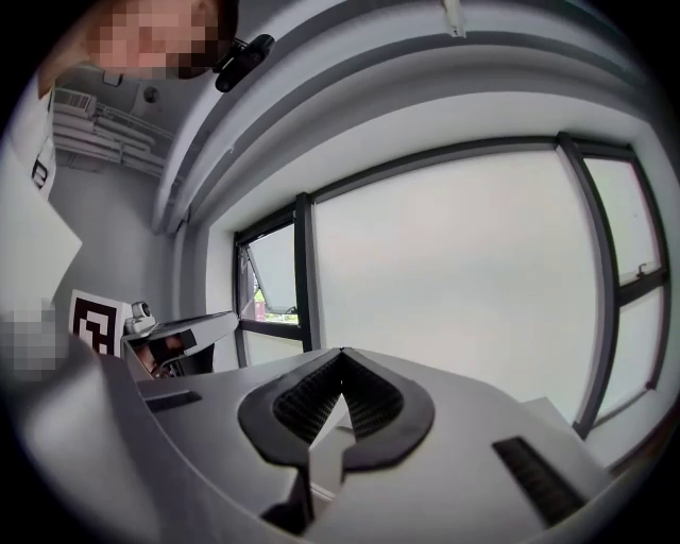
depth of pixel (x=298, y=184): 882 mm
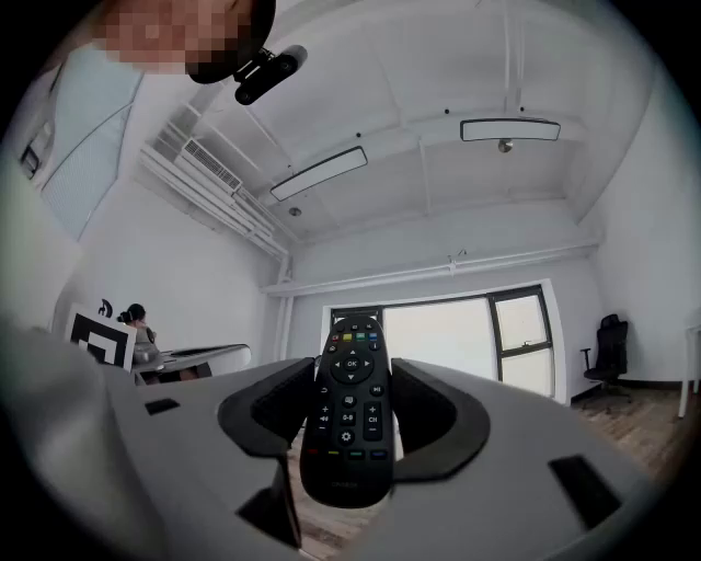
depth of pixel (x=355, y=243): 2757 mm
